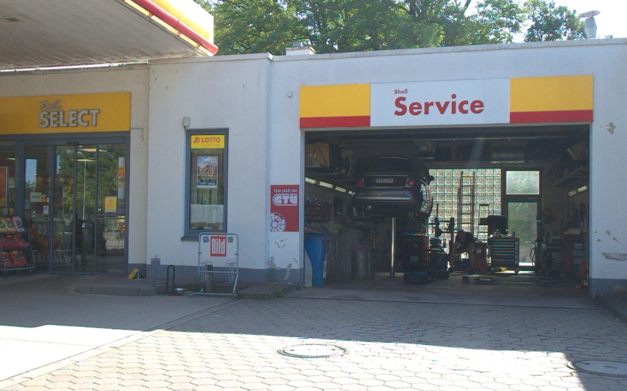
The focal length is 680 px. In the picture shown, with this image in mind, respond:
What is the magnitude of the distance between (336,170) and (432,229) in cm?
700

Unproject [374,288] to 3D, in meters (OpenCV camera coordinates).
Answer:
(1.24, 1.81, 13.85)

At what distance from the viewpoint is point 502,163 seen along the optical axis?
21213 millimetres

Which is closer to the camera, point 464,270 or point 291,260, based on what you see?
point 291,260

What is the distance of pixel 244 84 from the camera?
44.9ft

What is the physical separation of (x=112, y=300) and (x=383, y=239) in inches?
462

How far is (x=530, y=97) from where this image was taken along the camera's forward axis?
12.7 meters

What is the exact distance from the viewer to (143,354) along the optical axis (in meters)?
7.19

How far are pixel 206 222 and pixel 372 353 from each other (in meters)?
7.41

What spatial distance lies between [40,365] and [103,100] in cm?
894

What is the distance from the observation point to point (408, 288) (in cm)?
1387

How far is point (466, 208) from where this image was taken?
71.0ft

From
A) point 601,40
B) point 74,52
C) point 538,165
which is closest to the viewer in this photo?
point 601,40

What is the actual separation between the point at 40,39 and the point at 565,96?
9.96m

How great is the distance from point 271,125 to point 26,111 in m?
5.79

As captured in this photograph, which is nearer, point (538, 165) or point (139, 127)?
point (139, 127)

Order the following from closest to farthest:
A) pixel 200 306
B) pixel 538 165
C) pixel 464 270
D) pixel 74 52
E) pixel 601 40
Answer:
pixel 200 306 < pixel 601 40 < pixel 74 52 < pixel 464 270 < pixel 538 165

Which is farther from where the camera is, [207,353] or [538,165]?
[538,165]

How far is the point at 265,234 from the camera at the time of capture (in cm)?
1345

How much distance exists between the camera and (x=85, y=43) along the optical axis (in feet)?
43.6

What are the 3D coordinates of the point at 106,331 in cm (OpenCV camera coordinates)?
(-269, 168, 871)

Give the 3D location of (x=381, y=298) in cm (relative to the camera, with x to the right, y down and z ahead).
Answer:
(121, 176, 1208)

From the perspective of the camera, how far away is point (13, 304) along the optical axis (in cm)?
1095
